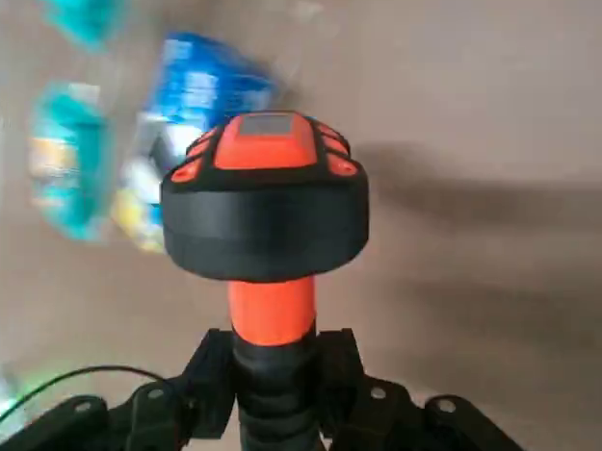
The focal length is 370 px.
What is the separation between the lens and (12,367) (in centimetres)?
73.1

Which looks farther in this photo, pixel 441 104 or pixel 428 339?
pixel 428 339

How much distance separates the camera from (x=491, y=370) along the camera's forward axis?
292 millimetres

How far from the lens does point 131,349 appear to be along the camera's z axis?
1.858 ft

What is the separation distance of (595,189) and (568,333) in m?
0.102

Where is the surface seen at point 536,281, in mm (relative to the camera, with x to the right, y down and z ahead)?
(167, 40, 260)

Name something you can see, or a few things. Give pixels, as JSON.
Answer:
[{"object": "barcode scanner", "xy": [267, 199]}]

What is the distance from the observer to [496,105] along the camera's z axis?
247 millimetres

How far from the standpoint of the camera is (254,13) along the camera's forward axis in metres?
0.321

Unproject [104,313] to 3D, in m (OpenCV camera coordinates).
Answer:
(-0.308, 0.137, 0.581)

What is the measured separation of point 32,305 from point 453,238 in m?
0.778

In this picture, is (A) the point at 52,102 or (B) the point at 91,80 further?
(B) the point at 91,80

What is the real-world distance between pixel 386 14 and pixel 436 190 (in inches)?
5.26

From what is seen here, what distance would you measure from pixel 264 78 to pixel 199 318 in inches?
11.95

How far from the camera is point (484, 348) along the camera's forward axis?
0.955 ft

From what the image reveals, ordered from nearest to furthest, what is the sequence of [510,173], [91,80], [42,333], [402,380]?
[510,173]
[402,380]
[91,80]
[42,333]

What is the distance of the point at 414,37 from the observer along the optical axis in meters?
0.263

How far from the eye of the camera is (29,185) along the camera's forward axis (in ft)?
1.992
